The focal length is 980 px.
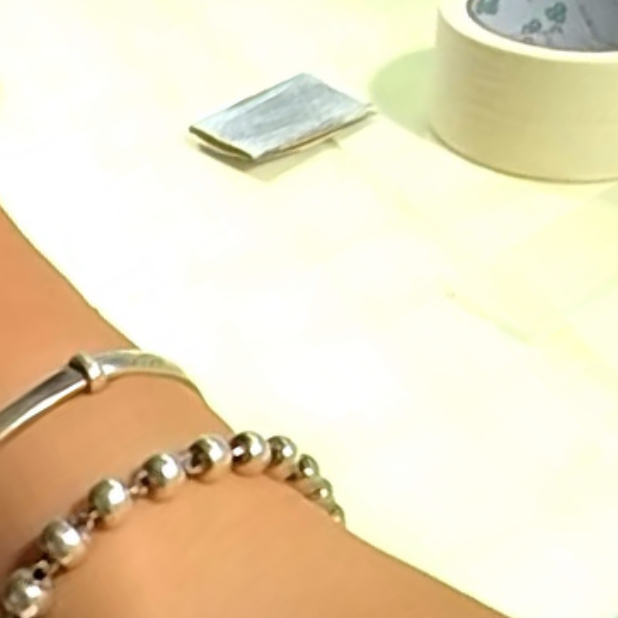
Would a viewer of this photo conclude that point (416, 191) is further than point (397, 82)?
No

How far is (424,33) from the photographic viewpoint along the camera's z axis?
1.547ft

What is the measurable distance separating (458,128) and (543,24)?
76 millimetres

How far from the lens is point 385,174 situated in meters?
0.374

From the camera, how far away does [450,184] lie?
1.226ft

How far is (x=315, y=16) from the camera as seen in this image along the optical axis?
0.543 m

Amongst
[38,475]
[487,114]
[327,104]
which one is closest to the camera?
[38,475]

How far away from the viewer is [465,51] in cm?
36.0

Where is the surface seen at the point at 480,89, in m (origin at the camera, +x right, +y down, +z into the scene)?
(0.063, -0.081, 0.357)

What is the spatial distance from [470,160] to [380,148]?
0.118ft

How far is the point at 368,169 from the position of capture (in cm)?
38.0

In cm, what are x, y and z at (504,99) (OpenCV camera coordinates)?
(7.0, -7.5, 34.9)

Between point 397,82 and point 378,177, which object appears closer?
point 378,177

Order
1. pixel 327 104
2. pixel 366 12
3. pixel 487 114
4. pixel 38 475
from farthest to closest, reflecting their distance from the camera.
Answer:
pixel 366 12
pixel 327 104
pixel 487 114
pixel 38 475

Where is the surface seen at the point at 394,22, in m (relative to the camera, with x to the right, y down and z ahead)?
(0.044, -0.148, 0.500)

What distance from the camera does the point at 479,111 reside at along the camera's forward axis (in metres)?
0.364

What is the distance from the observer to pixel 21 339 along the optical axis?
129 millimetres

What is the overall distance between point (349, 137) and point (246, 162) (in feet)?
0.153

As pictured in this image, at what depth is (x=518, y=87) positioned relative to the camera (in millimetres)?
343

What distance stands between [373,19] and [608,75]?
0.190m

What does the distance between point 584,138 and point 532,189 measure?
0.028 metres

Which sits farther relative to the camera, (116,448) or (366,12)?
(366,12)

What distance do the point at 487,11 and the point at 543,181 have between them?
84 mm
